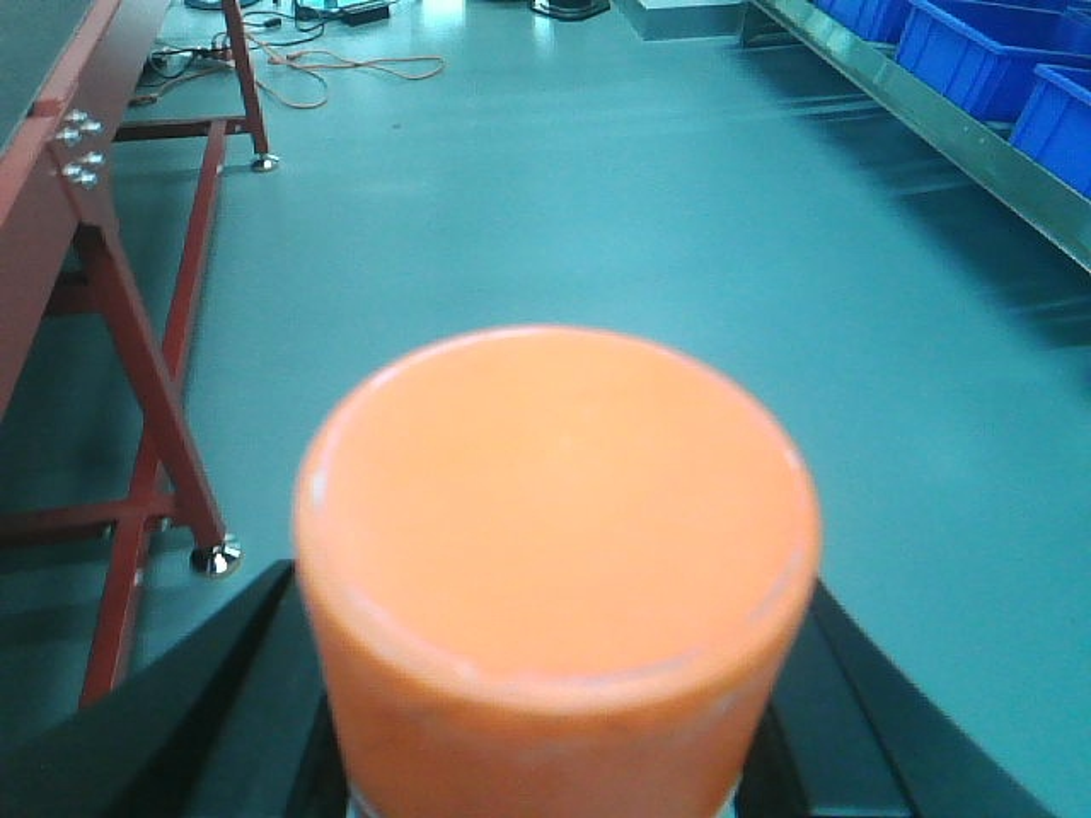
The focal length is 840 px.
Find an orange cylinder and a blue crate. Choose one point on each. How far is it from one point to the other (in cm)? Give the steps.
Orange cylinder: at (558, 527), depth ≈ 7.9 cm
Blue crate: at (1050, 132), depth ≈ 164.2 cm
Gap across the image ≈ 112.2 cm
Depth gap = 164.2 - 7.9 = 156.3 cm
Straight-line distance = √(gap across the image² + depth gap²) = √(112.2² + 156.3²) = 192.4 cm
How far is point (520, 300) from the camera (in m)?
1.87
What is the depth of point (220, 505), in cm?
145.2
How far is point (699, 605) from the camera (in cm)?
7.4
